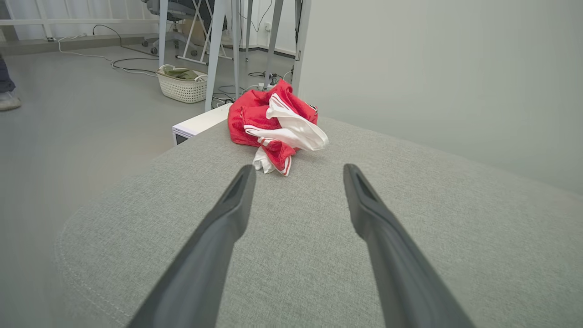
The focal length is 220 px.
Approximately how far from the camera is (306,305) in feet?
0.633

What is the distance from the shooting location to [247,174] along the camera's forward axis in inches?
3.75

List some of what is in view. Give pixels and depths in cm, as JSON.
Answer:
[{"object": "white basket", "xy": [182, 84], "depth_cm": 128.0}]

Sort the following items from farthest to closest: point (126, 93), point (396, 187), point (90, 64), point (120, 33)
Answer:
point (120, 33), point (90, 64), point (126, 93), point (396, 187)

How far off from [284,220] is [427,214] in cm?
18.5

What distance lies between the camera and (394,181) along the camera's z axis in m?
0.336

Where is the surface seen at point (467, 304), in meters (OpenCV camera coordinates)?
(0.167, 0.139, 0.199)

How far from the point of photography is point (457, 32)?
1.766 feet

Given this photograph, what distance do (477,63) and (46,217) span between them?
1282 millimetres

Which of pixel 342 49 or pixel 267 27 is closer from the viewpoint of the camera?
pixel 342 49

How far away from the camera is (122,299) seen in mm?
188

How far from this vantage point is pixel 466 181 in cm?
36.2

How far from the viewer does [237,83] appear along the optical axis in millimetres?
1432

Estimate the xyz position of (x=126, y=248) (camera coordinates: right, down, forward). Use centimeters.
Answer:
(-16.6, 9.3, 22.0)

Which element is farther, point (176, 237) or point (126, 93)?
point (126, 93)

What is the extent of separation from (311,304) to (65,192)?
36.81 inches

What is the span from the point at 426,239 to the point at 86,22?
312.6 centimetres

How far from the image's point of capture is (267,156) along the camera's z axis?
326 millimetres
